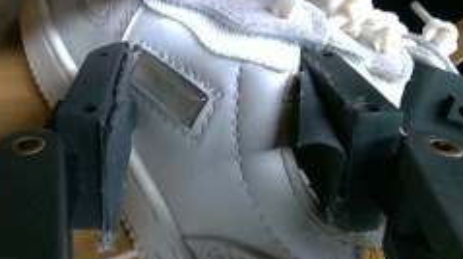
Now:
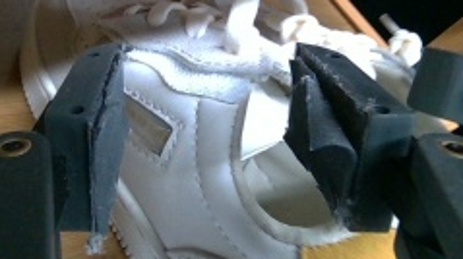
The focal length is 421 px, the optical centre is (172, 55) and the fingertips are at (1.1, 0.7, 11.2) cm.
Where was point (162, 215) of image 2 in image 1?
[185, 196]
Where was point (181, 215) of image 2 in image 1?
[211, 198]
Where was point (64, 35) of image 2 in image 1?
out of view
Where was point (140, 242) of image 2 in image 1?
[151, 225]
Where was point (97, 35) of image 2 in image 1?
out of view
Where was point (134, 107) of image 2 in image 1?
[161, 69]
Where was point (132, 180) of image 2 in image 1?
[150, 155]
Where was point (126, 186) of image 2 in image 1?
[141, 160]
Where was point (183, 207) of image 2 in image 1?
[214, 189]
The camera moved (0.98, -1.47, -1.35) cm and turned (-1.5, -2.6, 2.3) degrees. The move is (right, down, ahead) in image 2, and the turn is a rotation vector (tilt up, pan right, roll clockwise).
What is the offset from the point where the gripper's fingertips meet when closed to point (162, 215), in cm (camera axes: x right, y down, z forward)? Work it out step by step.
In image 1: (185, 196)
Lens distortion: small
Without the rotation = (185, 196) rotated by (1.5, 2.6, -2.3) degrees = (209, 183)
Shift in x = 209 - 162 = 47 px
Pixels from centre = 209 - 172 = 37 px
Depth = (focal length * move right - pixels from centre * move ahead) / shift = (421 * 0.98 - 37 * (-1.35)) / 47 = (412.58 - (-49.95)) / 47 = 462.53 / 47 = 9.8 cm
Right of the camera = (x - centre x) * depth / focal length = (162 - 172) * 9.8 / 421 = -0.2 cm
Down from the camera = (y - centre y) * depth / focal length = (215 - 55) * 9.8 / 421 = 3.7 cm
From the fingertips = (right, down, depth) - fingertips = (-0.2, 3.7, 9.8) - (1.1, 0.7, 11.2) = (-1.3, 3.0, -1.4) cm
Between the fingers? no
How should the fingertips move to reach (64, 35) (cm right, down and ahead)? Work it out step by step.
In image 1: out of view, so can't triangulate
Depth ~ 13.2 cm
Right of the camera = (x - centre x) * depth / focal length = (64 - 172) * 13.2 / 421 = -3.4 cm
Down from the camera = (y - centre y) * depth / focal length = (35 - 55) * 13.2 / 421 = -0.6 cm
From the fingertips = (right, down, depth) - fingertips = (-3.4, -0.6, 13.2) - (1.1, 0.7, 11.2) = (-4.5, -1.3, 2.0) cm
Between the fingers? no
